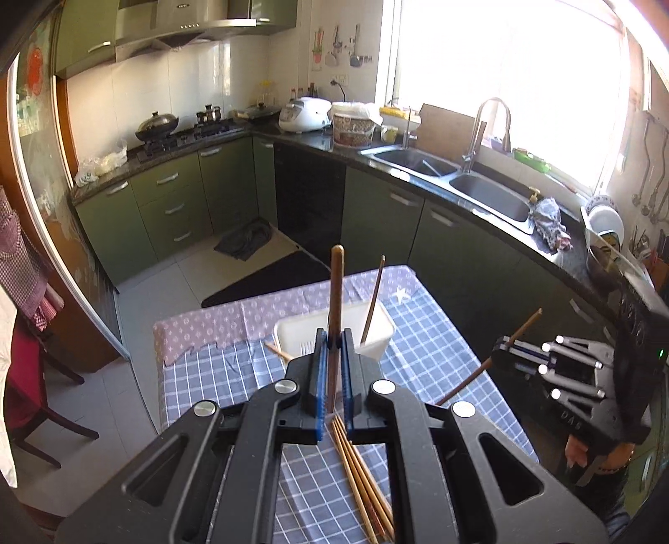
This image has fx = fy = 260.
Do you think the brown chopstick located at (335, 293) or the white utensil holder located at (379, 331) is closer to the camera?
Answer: The brown chopstick.
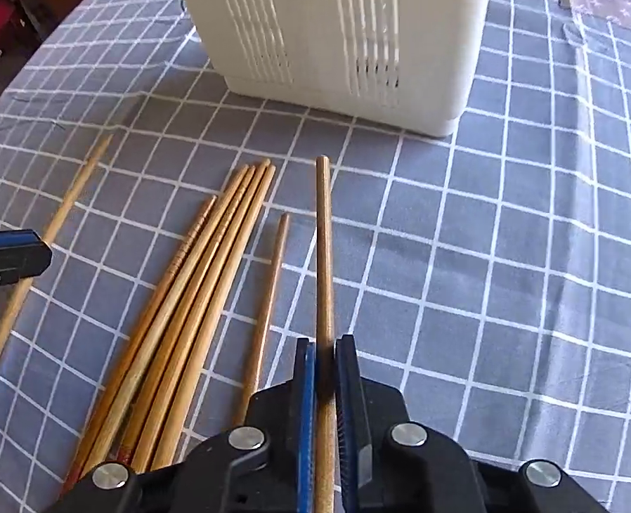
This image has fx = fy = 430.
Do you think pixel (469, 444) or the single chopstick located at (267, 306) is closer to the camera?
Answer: Pixel (469, 444).
